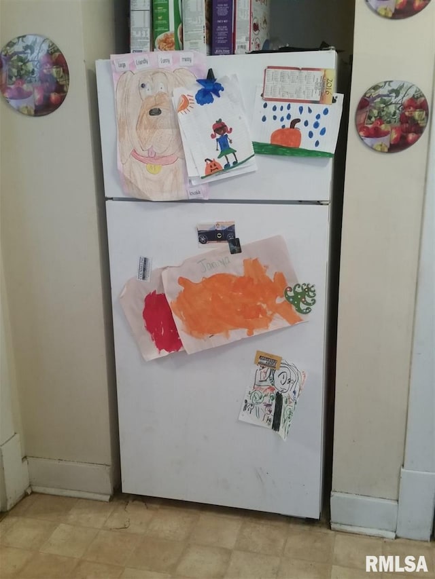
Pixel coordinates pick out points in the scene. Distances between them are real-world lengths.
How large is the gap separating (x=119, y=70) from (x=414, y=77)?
0.81 m

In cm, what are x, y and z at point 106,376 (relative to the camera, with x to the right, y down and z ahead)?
(-38, 29, 188)

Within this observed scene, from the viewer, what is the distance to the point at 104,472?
6.41ft

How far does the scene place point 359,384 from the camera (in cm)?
169

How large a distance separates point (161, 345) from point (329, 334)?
56cm

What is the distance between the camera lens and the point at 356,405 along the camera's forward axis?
5.61ft

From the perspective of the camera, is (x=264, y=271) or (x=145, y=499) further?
(x=145, y=499)

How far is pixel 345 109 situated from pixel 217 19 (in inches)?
18.6

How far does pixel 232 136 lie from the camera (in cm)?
156

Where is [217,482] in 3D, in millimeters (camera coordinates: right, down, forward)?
(1, 642, 1845)

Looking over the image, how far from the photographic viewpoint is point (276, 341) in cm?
168

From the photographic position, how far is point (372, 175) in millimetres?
1542

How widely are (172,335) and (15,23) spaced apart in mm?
1046

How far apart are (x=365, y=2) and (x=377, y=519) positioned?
4.99ft

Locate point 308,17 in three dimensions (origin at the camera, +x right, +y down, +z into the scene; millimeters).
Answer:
(332, -986, 2014)

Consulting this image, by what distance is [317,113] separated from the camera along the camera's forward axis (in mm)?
1516

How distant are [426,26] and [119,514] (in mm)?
1754

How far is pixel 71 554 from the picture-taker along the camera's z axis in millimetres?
1730

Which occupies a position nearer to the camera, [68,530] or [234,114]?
[234,114]

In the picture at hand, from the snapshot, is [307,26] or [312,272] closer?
[312,272]

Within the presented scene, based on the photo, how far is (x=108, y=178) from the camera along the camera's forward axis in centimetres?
169
